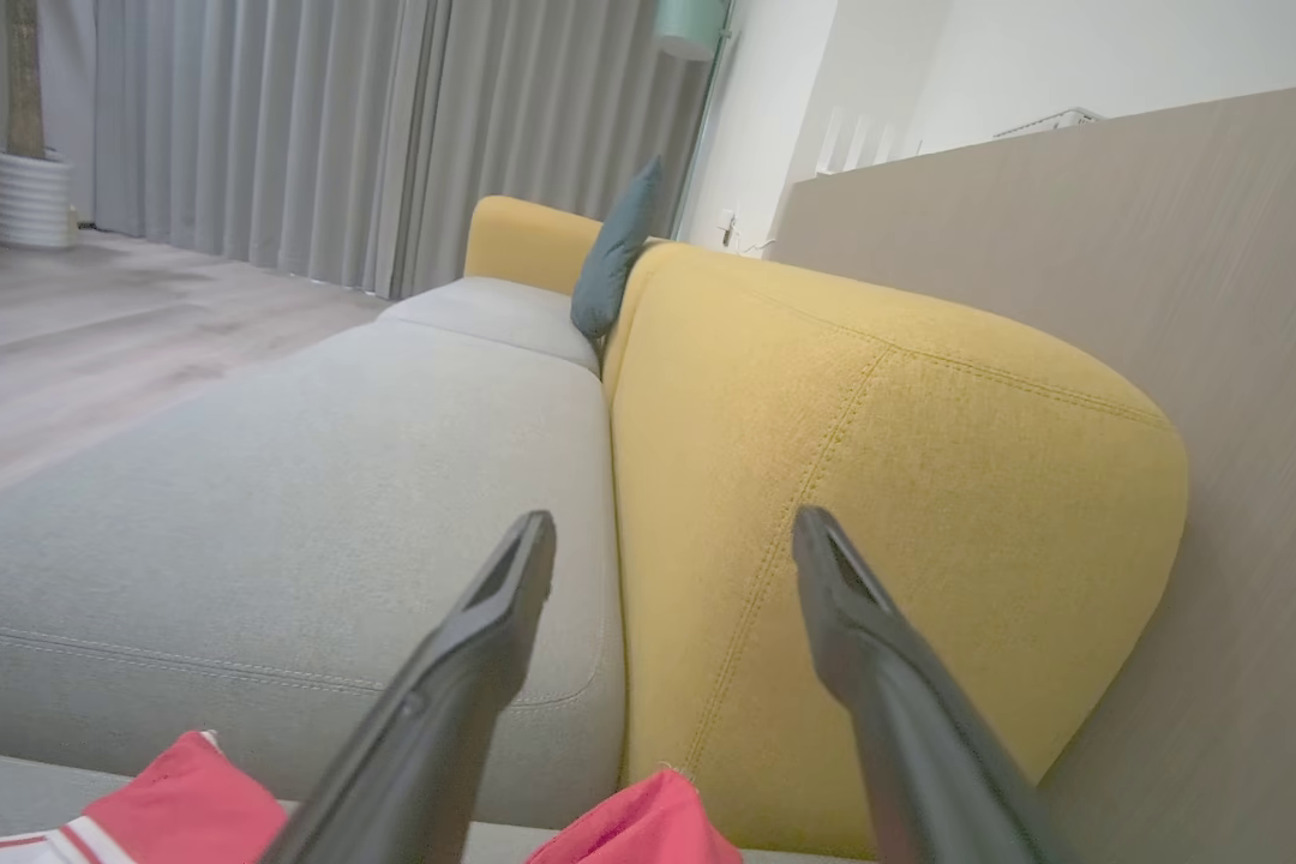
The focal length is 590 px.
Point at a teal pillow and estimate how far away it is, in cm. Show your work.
Location: (624, 229)
Opposite edges: (584, 334), (647, 165)
Size in the image = sqrt((647 - 584)**2 + (334 - 165)**2) = 180 px
Actual size ~ 47.8 cm
Depth = focal length * actual size / size in the image = 590 * 47.8 / 180 = 156.7 cm
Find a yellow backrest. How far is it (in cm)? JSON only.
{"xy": [843, 394], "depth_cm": 34.5}
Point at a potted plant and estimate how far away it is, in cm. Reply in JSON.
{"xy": [33, 178], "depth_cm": 223.3}
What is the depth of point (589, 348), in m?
1.66
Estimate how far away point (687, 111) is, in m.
3.11
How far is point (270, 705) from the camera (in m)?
0.39
